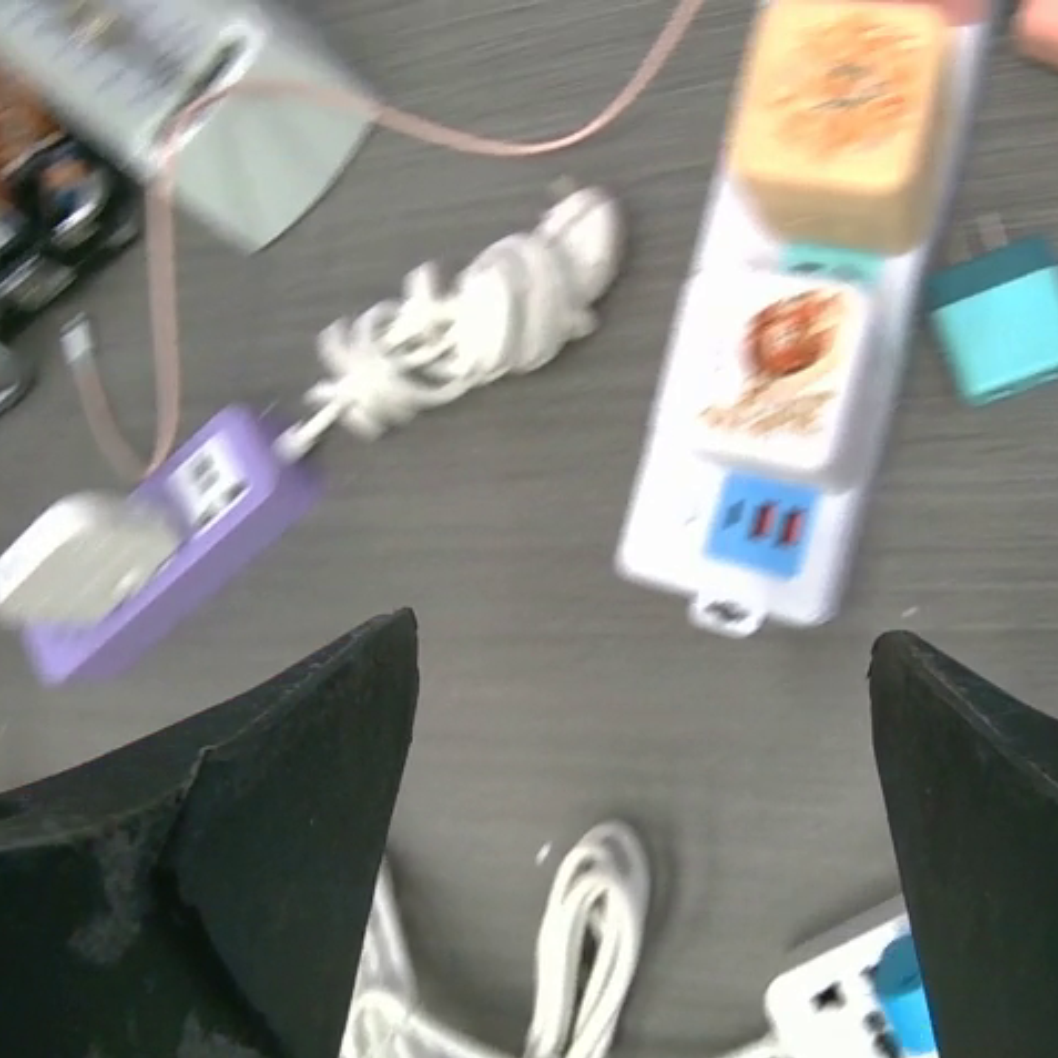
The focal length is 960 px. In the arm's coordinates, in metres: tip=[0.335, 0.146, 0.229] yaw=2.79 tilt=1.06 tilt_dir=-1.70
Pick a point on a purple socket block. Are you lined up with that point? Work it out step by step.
Purple socket block: at (96, 653)
Where the gripper would land if lowered vertically: (864, 656)
Gap right in the picture ≈ -0.344 m
Gap up in the picture ≈ -0.001 m
Picture right, in the arm's axes = (cos(yaw), sin(yaw)) = (cos(2.79), sin(2.79)) = (-0.939, 0.344)
Picture up, in the arm's axes = (-sin(yaw), cos(yaw)) = (-0.344, -0.939)
Move = gap right × picture right + gap up × picture up = -0.344 × (-0.939, 0.344) + (-0.001) × (-0.344, -0.939) = (0.323, -0.117) m
New position = tip + move = (0.335, 0.146) + (0.323, -0.117) = (0.658, 0.029) m
Length of the move = √(0.323² + (-0.117)²) = 0.344 m
Lined up (within 0.02 m)? 0.344 ≥ 0.02, so no
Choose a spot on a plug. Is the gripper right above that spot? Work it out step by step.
Plug: at (1003, 311)
Where the gripper would land if lowered vertically: (864, 656)
Gap right in the picture ≈ 0.054 m
Gap up in the picture ≈ 0.112 m
Picture right, in the arm's axes = (cos(yaw), sin(yaw)) = (cos(2.79), sin(2.79)) = (-0.939, 0.344)
Picture up, in the arm's axes = (-sin(yaw), cos(yaw)) = (-0.344, -0.939)
Move = gap right × picture right + gap up × picture up = 0.054 × (-0.939, 0.344) + 0.112 × (-0.344, -0.939) = (-0.089, -0.087) m
New position = tip + move = (0.335, 0.146) + (-0.089, -0.087) = (0.246, 0.059) m
Length of the move = √((-0.089)² + (-0.087)²) = 0.124 m
Lined up (within 0.02 m)? 0.124 ≥ 0.02, so no
